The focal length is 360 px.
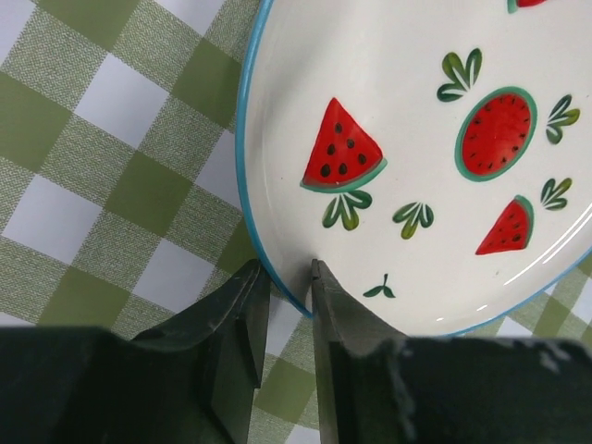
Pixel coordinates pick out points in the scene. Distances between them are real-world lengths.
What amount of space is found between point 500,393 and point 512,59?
15.0cm

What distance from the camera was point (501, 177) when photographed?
0.160 m

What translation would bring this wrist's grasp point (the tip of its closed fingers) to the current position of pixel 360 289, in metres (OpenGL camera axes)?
(0.030, -0.011, -0.006)

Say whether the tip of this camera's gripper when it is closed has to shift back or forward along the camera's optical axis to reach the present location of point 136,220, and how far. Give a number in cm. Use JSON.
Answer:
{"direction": "back", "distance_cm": 1.9}

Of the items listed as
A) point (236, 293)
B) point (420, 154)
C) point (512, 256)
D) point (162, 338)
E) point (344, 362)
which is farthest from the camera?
point (512, 256)

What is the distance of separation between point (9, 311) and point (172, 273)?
0.054m

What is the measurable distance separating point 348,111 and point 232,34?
1.98 inches

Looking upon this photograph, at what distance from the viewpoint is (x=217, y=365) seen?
6.7 centimetres

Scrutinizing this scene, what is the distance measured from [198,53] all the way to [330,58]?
0.157ft

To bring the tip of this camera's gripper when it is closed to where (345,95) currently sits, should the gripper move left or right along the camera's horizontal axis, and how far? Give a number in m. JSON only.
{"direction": "right", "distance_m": 0.020}

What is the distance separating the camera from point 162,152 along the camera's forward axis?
12.9cm

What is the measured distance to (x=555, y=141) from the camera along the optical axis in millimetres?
161

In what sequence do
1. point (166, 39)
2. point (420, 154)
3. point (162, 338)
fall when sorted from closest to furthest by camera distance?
point (162, 338) → point (166, 39) → point (420, 154)

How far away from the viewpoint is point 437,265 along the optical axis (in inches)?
6.56

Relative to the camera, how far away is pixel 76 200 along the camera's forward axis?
12.3 cm

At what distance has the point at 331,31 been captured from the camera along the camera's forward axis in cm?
11.3

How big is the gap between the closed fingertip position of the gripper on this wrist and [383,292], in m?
0.045

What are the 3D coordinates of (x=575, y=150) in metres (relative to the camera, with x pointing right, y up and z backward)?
(0.127, 0.035, -0.165)

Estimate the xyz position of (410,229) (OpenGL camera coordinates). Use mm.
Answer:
(47, -2, -155)

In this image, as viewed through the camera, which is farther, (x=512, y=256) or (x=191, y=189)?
(x=512, y=256)

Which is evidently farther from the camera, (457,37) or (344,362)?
(457,37)

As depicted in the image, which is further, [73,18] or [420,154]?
[420,154]

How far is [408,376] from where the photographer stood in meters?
0.031

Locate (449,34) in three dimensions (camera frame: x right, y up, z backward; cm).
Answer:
(5.3, 6.8, -12.8)

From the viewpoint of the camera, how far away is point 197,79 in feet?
0.423

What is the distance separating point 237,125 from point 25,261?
87mm

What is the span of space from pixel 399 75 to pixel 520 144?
0.069 meters
